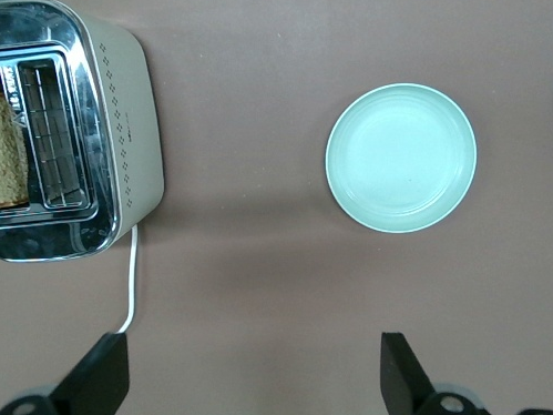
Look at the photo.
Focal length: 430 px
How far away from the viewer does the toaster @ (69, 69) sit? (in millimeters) Looks like 392 mm.
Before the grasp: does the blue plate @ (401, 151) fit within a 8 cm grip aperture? No.
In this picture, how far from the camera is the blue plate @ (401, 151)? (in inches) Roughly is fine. Its depth is about 23 in.
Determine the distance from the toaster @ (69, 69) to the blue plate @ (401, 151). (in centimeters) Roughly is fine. It's about 41 cm.
